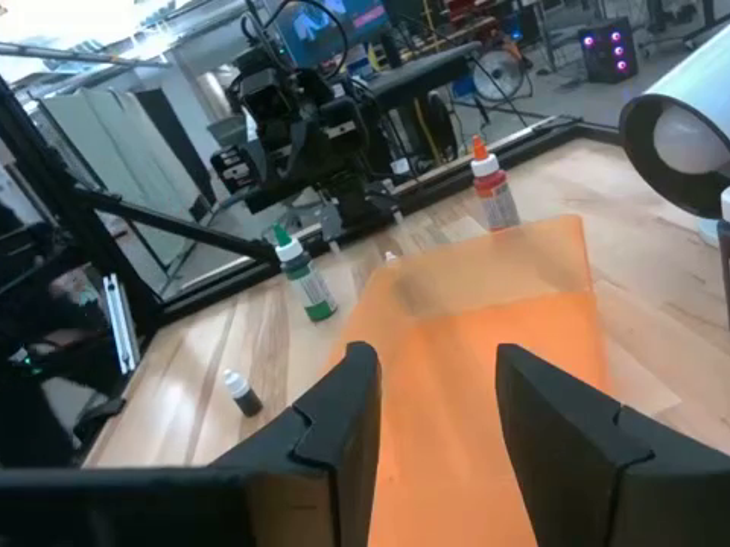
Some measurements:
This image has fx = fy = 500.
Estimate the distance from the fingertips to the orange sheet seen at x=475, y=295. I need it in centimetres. 36.2
